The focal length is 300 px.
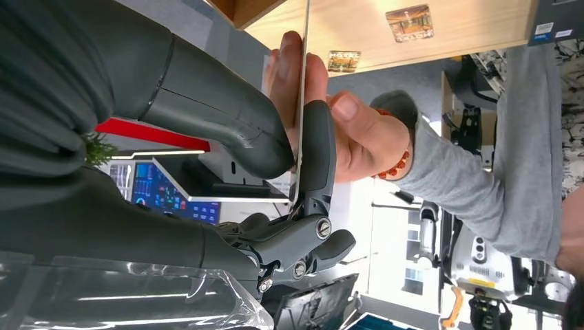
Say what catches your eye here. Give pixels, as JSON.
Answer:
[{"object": "card", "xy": [301, 103]}]

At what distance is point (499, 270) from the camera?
146.7cm

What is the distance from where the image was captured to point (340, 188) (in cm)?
561.7
